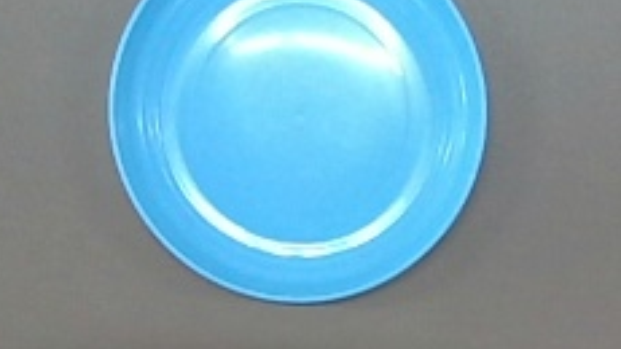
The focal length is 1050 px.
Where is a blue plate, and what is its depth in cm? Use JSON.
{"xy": [297, 95], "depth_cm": 55.8}
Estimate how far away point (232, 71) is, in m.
0.556
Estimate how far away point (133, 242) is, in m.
0.578
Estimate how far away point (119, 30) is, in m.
0.558
